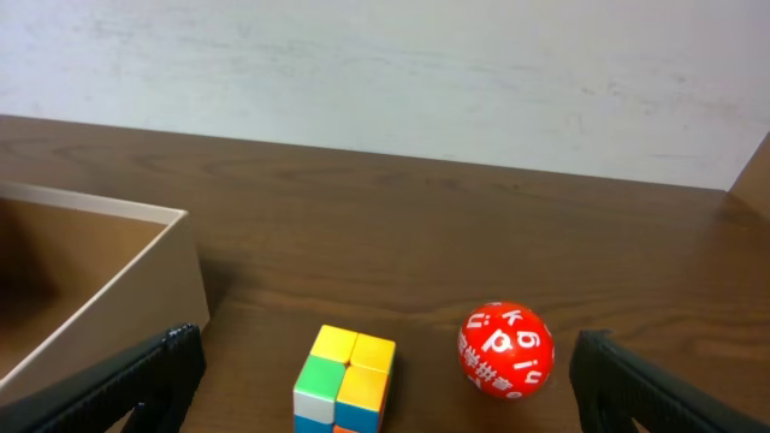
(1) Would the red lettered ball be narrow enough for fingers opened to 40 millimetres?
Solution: no
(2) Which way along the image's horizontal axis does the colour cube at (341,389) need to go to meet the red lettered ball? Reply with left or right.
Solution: right
